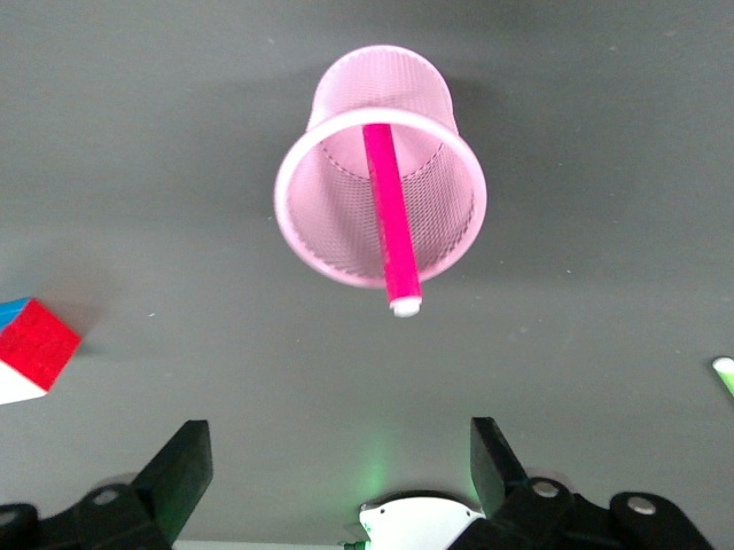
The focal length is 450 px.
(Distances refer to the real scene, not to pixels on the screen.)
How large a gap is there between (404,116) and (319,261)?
78 millimetres

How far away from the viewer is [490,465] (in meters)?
0.123

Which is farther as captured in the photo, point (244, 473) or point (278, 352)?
point (244, 473)

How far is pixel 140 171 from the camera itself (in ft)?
0.943

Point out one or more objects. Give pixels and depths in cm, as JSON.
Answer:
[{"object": "marker", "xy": [389, 212], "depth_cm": 20.6}, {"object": "cup", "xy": [327, 212], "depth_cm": 23.5}]

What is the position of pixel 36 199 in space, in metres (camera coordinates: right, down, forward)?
(-0.231, -0.055, 0.305)

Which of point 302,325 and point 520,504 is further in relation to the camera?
point 302,325

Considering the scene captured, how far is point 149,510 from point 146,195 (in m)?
0.241

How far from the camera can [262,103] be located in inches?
10.06

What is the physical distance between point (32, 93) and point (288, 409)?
13.91 inches

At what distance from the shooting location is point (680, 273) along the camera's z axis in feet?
1.096

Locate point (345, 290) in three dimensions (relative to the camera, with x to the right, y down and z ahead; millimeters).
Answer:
(-20, 8, 357)

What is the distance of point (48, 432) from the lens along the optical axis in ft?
1.746

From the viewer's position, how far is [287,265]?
13.39 inches

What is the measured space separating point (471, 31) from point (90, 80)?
21.2cm

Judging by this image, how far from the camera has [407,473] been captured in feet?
1.913

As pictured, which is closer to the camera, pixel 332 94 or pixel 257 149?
pixel 332 94

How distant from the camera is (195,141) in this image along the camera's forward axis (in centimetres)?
27.3
